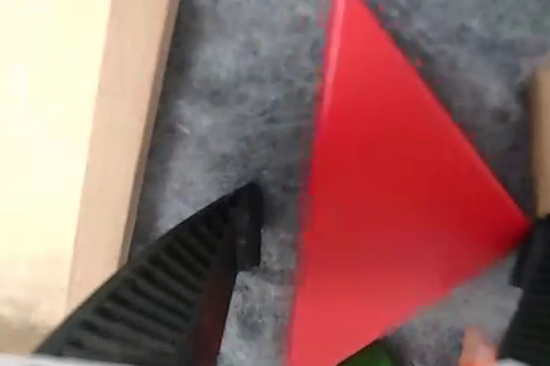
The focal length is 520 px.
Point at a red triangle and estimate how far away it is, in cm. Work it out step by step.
Position in the image: (379, 133)
Edge pixels: (307, 184), (523, 213)
Size in the image = √((523 - 307)² + (213 - 184)²) = 218 px
True size ≈ 4.6 cm
Distance from the camera = focal length × true size / size in the image = 520 × 4.6 / 218 = 11.0 cm
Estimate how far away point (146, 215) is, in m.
0.12
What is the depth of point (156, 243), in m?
0.10
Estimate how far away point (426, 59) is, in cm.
10.3
